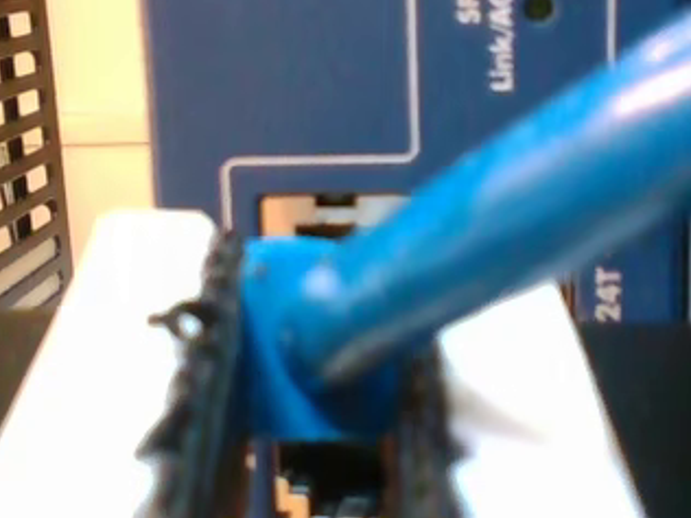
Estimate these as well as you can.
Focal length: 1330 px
How far do you reckon the blue network switch at (276, 9) is from the spot at pixel (221, 38)? (Unit: centimeters) Just the number.
Answer:
0.5
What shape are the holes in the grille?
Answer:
rounded slots
Which object has the greater depth, the spot at pixel (326, 451) or the spot at pixel (1, 333)?
Answer:
spot at pixel (326, 451)
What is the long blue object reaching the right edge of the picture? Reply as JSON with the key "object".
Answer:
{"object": "cable"}
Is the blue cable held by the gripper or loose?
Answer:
held by the gripper
How far off is the spot at pixel (208, 143) from whoever took this picture? (Unit: centimeters) Just the number.
Answer:
10.8
